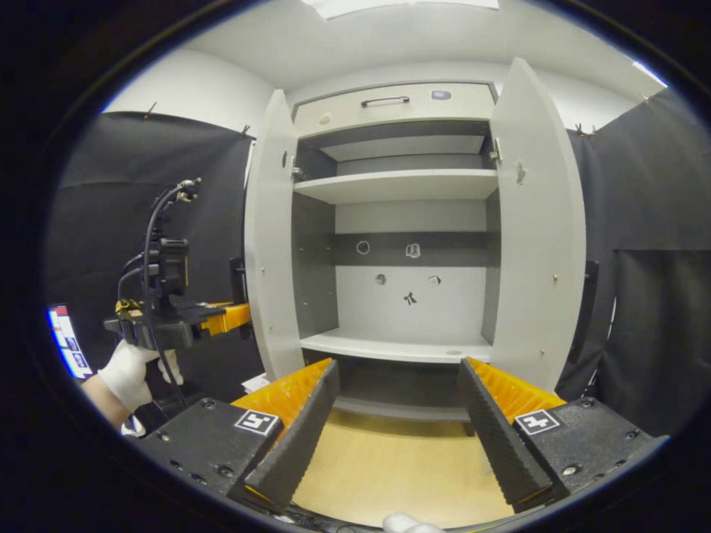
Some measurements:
Prompt: How far apart, point to point, are the spot at (470, 300) and the spot at (463, 231)? I need it in centimeters.
Response: Going straight from the spot at (470, 300) to the spot at (463, 231) covers 24.1 cm.

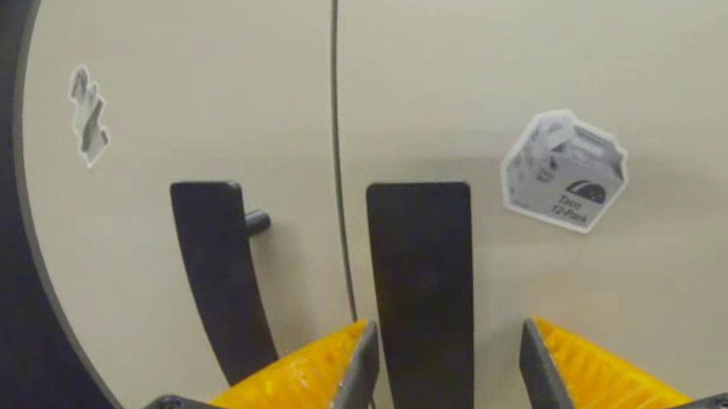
Prompt: How far apart, point to point, are the spot at (259, 192) and the spot at (358, 5)? I need it in centimeters.
Response: Going straight from the spot at (259, 192) to the spot at (358, 5) covers 9.4 cm.

